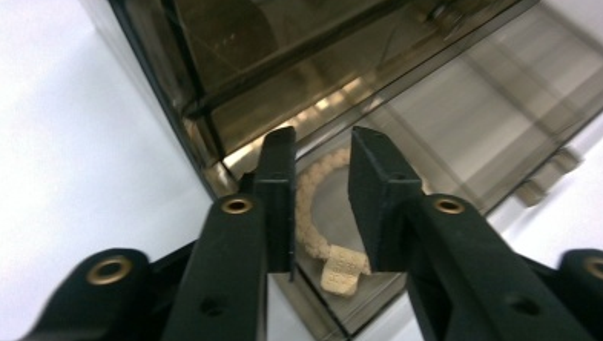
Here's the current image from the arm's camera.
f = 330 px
Given the point at <369, 280> and the point at <312, 140>, return the one closer to the camera.
Answer: point at <369, 280>
distance from camera to the point at <237, 69>? Report lengths in inches. Just the number.
Answer: 3.2
How far does the point at <195, 42> lie from the point of view of this shot? Report lengths in inches. Just the number.
Answer: 2.6
What's the depth to the point at <364, 142>? Report lengths in inches. Just the number.
Answer: 3.9
Is the separation between the point at <109, 122> and the camera under 10 inches?
Answer: Yes.
Can you tell how far the point at <16, 155> is from the camera? Report lengths in inches. Just the number.
Answer: 5.9
how far the point at <109, 122> from the point at <364, 142>
Report lengths in inches. Just the number.
Answer: 5.1
